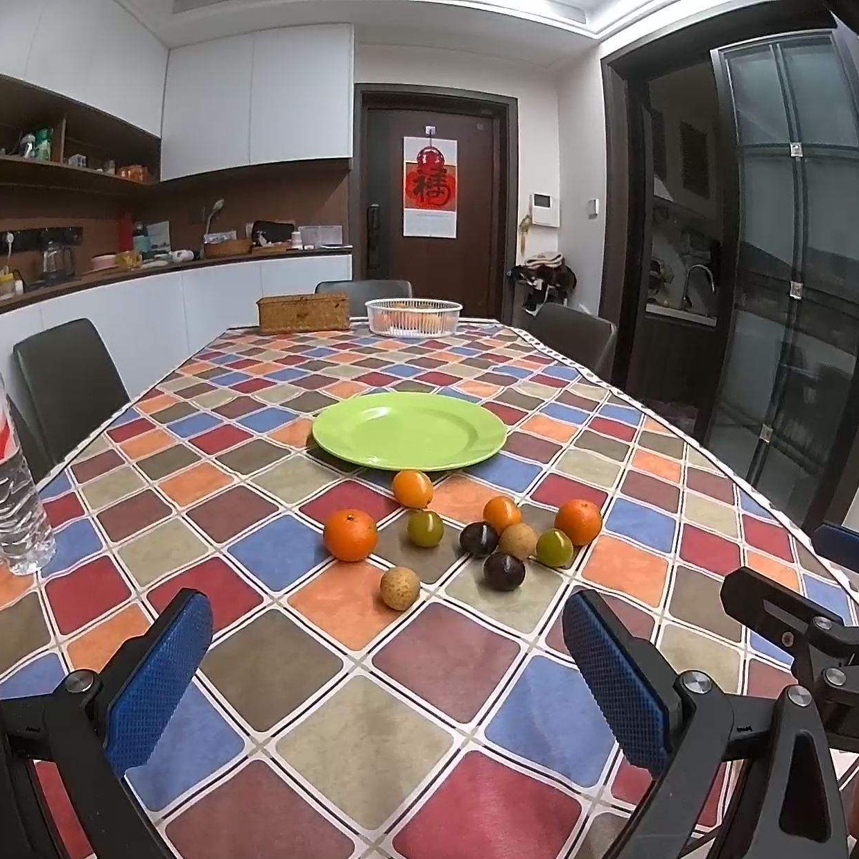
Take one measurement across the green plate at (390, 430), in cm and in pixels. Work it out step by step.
Actual size ≈ 21.8 cm
Edge pixels: (313, 429), (505, 433)
Size in pixels = √((505 − 313)² + (433 − 429)²) = 192 px
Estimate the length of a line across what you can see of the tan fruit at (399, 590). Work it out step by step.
Actual size ≈ 2.8 cm
Edge pixels: (399, 566), (399, 610)
Size in pixels = 610 − 566 = 44 px
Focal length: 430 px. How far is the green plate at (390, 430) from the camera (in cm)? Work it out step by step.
Distance = focal length × actual size / size in pixels = 430 × 21.8 / 192 = 48.8 cm
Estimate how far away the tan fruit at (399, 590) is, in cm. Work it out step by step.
Distance = focal length × actual size / size in pixels = 430 × 2.8 / 44 = 27.4 cm
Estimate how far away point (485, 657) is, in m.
0.231
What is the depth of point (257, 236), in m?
2.006
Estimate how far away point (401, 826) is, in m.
0.143
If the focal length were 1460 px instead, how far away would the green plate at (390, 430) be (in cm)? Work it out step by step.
Distance = focal length × actual size / size in pixels = 1460 × 21.8 / 192 = 165.8 cm
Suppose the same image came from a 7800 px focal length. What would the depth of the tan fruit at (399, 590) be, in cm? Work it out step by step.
Distance = focal length × actual size / size in pixels = 7800 × 2.8 / 44 = 496.4 cm
